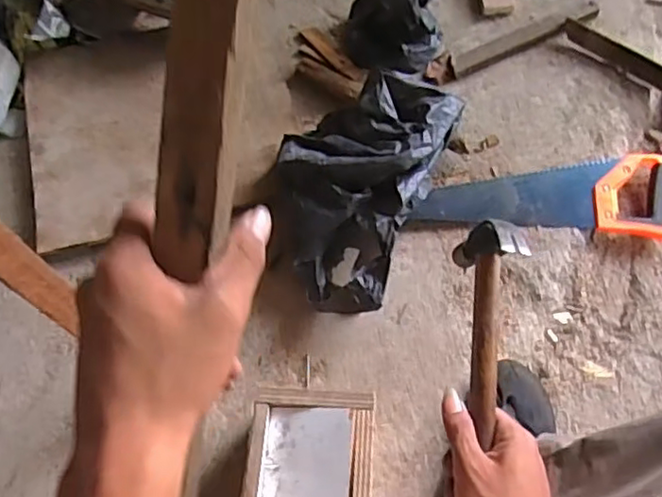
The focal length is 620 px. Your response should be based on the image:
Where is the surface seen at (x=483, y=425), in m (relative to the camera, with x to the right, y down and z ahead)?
(0.116, 0.134, 0.464)

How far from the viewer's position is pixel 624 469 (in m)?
0.514

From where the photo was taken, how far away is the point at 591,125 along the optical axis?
87.7 cm

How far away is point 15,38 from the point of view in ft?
3.195

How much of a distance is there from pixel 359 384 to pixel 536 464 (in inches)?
12.59

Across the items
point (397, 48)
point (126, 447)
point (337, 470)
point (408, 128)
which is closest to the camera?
point (126, 447)

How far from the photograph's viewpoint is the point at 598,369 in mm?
753

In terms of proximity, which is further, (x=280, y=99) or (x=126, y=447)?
(x=280, y=99)

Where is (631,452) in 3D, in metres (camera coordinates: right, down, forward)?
(0.256, 0.174, 0.519)

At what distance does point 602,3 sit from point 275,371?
2.553 feet

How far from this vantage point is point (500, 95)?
35.92 inches

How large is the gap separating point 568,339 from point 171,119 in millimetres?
648

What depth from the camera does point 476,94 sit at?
3.007 ft

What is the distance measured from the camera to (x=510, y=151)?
864 mm

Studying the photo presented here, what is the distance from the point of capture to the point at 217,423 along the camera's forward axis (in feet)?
2.383

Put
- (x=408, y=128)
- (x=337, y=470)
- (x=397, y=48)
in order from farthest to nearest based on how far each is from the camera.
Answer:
1. (x=397, y=48)
2. (x=408, y=128)
3. (x=337, y=470)

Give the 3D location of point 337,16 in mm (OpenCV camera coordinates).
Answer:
(11, -380, 1018)

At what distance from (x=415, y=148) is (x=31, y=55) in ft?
2.126

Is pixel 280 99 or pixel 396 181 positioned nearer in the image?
pixel 396 181

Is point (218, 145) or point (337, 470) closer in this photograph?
point (218, 145)

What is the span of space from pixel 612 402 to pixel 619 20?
61.0 cm

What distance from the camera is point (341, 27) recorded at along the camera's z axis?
0.990 m

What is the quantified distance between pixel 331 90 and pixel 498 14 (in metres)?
0.310
